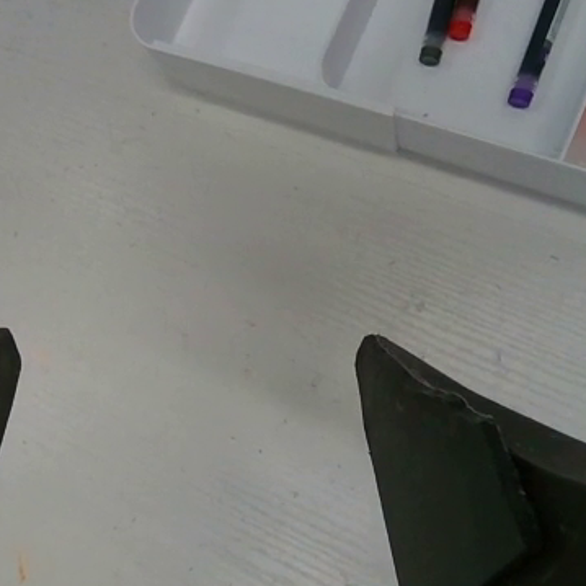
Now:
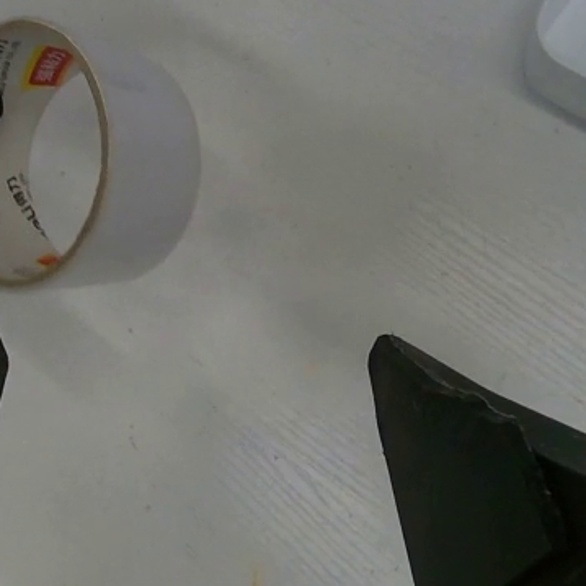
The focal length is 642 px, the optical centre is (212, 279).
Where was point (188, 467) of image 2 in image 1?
out of view
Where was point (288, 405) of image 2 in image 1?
[28, 392]
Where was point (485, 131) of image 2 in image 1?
[147, 123]
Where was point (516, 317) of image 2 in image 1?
[193, 266]
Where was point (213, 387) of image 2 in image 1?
out of view
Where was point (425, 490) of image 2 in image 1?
on the gripper
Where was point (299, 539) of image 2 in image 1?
[52, 514]
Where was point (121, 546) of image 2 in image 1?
out of view
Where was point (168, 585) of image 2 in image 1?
out of view
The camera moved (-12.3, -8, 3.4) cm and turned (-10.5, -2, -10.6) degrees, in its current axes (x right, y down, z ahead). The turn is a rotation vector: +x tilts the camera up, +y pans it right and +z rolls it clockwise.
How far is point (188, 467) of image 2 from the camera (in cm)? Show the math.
Match in image 1: out of view, so can't triangulate
Depth: about 31.7 cm
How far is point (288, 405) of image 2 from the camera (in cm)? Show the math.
Match in image 1: (28, 392)
Lens distortion: small
With the camera's turn undone = (28, 392) rotated by (10.5, 2, 10.6) degrees = (47, 240)
Disparity in x = 47 - 288 = -241 px
Pixels from centre = 47 - 212 = -165 px
Depth = (focal length * move right - pixels from centre * move ahead) / disparity = (642 * (-12.3) - (-165) * 3.4) / (-241) = (-7896.6 - (-561)) / (-241) = -7335.6 / (-241) = 30.4 cm
